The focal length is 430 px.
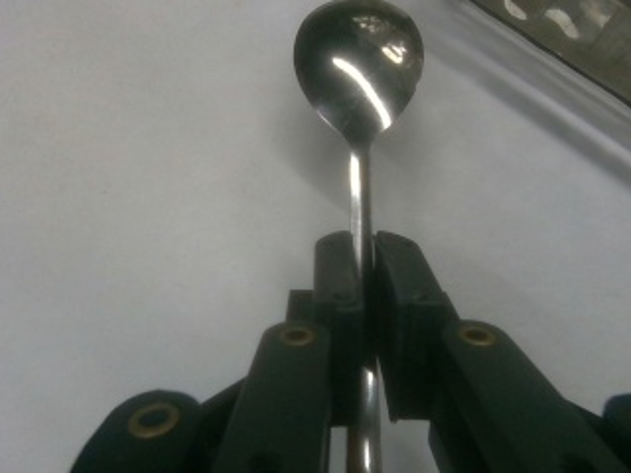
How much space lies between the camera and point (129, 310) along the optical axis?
131mm

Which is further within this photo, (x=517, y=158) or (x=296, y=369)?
(x=517, y=158)

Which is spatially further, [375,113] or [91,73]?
[91,73]

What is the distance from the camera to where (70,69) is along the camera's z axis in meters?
0.16

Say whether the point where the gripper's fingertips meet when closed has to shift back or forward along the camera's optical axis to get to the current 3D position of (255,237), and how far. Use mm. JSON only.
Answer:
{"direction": "forward", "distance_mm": 23}

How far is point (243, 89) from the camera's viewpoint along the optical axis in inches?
5.96

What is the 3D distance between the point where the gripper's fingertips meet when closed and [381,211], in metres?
0.03

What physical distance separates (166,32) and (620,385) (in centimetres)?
18.8

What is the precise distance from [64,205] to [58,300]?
31 mm

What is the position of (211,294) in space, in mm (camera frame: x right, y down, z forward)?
(-31, 18, 131)

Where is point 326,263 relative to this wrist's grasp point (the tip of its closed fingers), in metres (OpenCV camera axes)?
(-0.009, -0.001, -0.025)

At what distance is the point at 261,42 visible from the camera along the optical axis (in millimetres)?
157

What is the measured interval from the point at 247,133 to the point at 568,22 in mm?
108

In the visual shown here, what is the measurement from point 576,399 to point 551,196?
6.1cm

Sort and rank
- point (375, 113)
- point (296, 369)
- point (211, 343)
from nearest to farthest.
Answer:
point (296, 369), point (375, 113), point (211, 343)

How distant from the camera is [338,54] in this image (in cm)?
9.7

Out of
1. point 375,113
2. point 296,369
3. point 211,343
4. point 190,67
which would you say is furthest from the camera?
point 190,67

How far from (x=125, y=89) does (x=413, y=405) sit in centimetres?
14.2

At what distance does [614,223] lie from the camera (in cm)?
13.1

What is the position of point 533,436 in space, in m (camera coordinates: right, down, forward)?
(0.025, 0.023, 0.047)

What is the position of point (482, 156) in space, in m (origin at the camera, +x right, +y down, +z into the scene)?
(0.055, -0.026, 0.140)

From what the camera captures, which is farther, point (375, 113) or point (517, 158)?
point (517, 158)

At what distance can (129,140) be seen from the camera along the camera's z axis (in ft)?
0.48

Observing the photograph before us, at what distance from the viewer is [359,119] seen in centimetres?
9.4

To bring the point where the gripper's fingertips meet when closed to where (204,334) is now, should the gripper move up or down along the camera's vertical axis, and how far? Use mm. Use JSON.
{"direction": "down", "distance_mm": 22}

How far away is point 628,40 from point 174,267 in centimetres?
15.1

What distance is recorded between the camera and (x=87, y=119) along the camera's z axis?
15.0 cm
